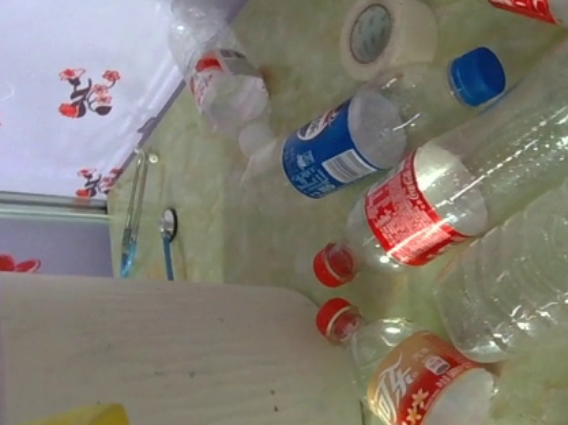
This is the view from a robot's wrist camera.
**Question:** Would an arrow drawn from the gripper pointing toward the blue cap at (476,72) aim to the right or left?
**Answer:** right

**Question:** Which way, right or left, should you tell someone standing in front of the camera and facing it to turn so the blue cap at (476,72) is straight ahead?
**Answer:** left

